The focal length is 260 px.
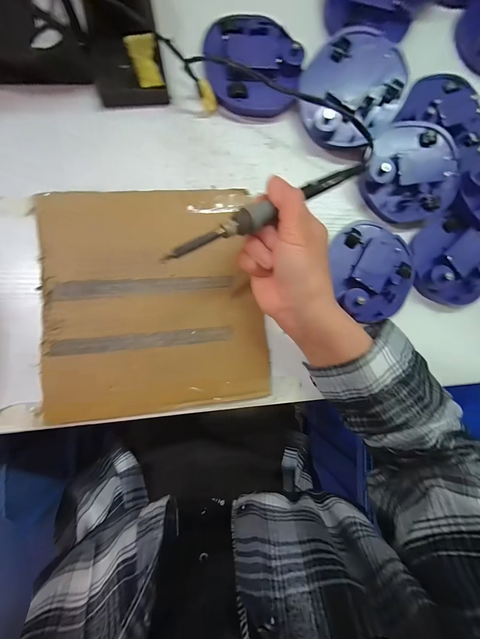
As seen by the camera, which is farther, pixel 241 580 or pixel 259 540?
pixel 259 540

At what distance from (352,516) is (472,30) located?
0.607 metres

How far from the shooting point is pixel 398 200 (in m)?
0.300

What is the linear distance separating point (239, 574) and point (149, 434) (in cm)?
25.7

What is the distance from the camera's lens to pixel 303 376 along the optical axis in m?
0.286

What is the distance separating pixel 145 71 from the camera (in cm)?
26.9

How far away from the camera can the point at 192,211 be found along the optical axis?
274 mm

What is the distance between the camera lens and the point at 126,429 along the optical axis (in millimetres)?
389

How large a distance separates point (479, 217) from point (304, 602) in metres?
0.403

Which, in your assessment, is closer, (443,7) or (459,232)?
(459,232)

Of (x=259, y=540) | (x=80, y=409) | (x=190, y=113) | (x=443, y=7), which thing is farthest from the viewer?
(x=443, y=7)

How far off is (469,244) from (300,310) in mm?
251

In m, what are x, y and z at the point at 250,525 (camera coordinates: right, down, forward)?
(0.009, 0.175, 0.218)

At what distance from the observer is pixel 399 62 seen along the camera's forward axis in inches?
10.68

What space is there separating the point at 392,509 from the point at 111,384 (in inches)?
11.61

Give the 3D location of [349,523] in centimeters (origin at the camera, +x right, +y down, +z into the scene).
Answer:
(10.2, 19.0, 24.0)

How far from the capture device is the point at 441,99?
0.307m

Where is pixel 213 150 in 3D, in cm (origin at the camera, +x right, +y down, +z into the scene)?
(-3.0, -19.0, 28.8)

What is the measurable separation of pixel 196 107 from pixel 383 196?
0.234 metres

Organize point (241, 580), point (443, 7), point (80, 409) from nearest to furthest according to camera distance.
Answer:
1. point (241, 580)
2. point (80, 409)
3. point (443, 7)

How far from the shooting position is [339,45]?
0.276 metres

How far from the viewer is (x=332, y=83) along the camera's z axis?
11.10 inches

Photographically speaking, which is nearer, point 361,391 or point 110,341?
point 361,391
